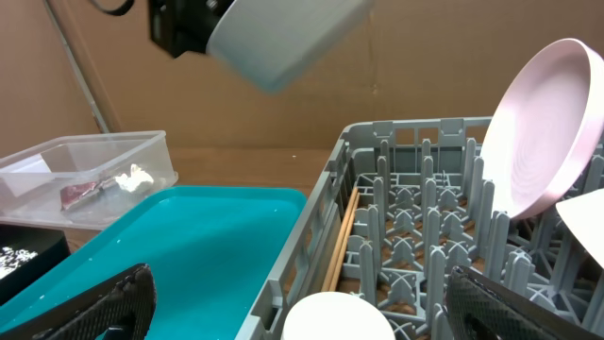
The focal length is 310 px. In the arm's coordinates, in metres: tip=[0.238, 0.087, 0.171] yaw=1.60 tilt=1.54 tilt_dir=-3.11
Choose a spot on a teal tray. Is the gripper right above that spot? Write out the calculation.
Teal tray: pixel (206, 232)
Going straight down, the gripper lands: below the image
Error right in the image ≈ -0.167 m
Error up in the image ≈ 0.288 m
Image right, in the arm's axes = (cos(yaw), sin(yaw)) = (cos(1.60), sin(1.60)) = (-0.029, 1.000)
Image up, in the arm's axes = (-sin(yaw), cos(yaw)) = (-1.000, -0.029)
Move = error right · image right + error up · image up = -0.167 · (-0.029, 1.000) + 0.288 · (-1.000, -0.029) = (-0.283, -0.175) m
Goal = tip + move = (0.238, 0.087) + (-0.283, -0.175) = (-0.045, -0.088) m
Distance to move = √((-0.283)² + (-0.175)²) = 0.333 m
Lined up (within 0.02 m)? 0.333 ≥ 0.02, so no
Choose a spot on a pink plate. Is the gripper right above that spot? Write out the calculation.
Pink plate: pixel (544, 132)
Going straight down, the gripper lands: below the image
Error right in the image ≈ 0.238 m
Error up in the image ≈ 0.222 m
Image right, in the arm's axes = (cos(yaw), sin(yaw)) = (cos(1.60), sin(1.60)) = (-0.029, 1.000)
Image up, in the arm's axes = (-sin(yaw), cos(yaw)) = (-1.000, -0.029)
Move = error right · image right + error up · image up = 0.238 · (-0.029, 1.000) + 0.222 · (-1.000, -0.029) = (-0.229, 0.232) m
Goal = tip + move = (0.238, 0.087) + (-0.229, 0.232) = (0.009, 0.319) m
Distance to move = √((-0.229)² + 0.232²) = 0.326 m
Lined up (within 0.02 m)? 0.326 ≥ 0.02, so no
